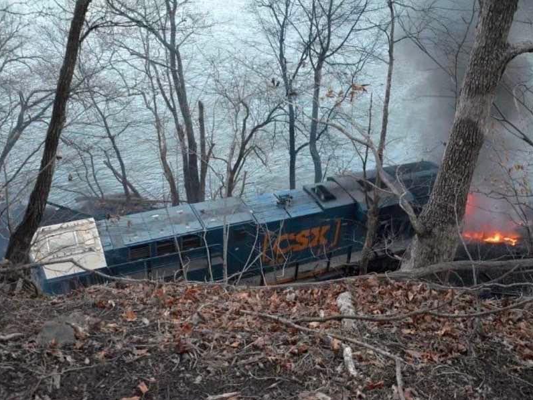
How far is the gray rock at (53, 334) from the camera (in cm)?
430.5
